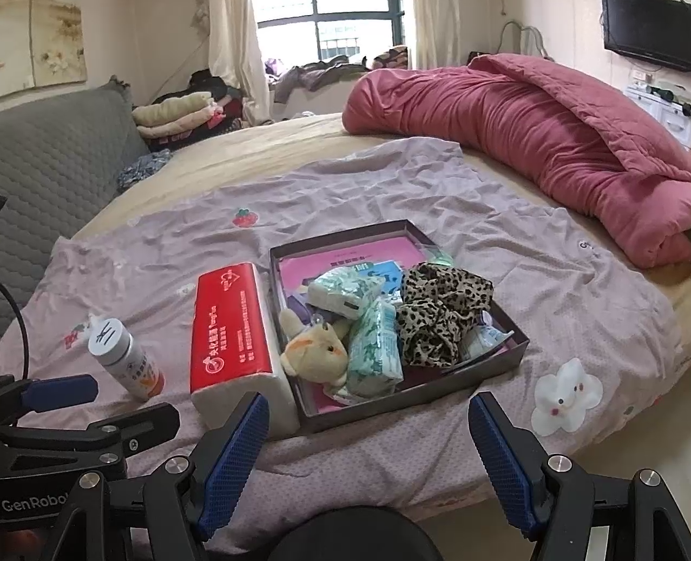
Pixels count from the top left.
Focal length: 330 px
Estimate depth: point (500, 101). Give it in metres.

about 0.74 metres

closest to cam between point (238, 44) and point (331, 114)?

point (331, 114)

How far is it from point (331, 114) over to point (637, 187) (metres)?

about 1.70 metres

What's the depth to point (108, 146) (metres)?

about 1.24 metres

